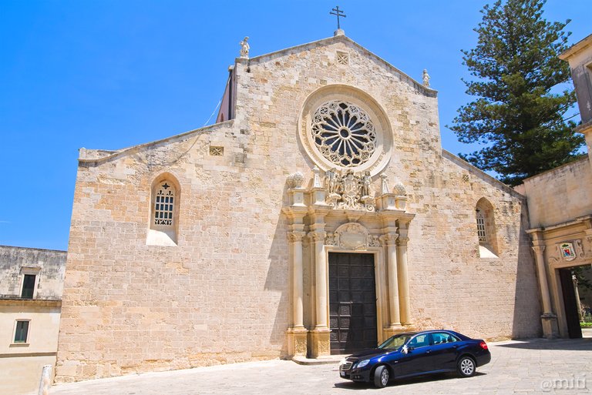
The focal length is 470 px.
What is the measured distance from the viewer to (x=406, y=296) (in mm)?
15844

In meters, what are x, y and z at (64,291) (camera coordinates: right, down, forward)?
(-6.11, 2.48, 12.38)

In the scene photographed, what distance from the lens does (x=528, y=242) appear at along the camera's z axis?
1888 cm

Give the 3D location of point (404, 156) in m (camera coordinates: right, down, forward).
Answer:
(4.10, -1.55, 17.80)

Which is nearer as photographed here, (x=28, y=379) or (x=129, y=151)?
(x=129, y=151)

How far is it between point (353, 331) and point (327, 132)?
7103 mm

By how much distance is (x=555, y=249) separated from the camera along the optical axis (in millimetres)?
18047

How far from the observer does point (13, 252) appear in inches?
1189

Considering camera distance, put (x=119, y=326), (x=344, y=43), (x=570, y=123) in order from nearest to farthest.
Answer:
(x=119, y=326)
(x=344, y=43)
(x=570, y=123)

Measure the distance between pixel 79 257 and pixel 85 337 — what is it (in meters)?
2.14

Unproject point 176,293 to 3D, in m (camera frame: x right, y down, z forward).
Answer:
(-3.46, 2.80, 13.62)

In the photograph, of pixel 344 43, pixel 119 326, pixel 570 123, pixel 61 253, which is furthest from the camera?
pixel 61 253

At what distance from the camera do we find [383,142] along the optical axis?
702 inches

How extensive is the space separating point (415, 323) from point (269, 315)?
521 centimetres

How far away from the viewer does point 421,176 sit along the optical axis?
17812 mm

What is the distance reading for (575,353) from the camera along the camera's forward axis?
13.0 m

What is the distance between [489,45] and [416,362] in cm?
2229

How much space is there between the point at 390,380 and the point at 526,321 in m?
10.7

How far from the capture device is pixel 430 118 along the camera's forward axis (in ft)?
61.7

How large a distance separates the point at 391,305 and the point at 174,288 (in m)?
7.07

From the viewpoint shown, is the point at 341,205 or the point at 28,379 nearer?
the point at 341,205

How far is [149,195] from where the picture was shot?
554 inches

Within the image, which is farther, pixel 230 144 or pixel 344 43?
pixel 344 43
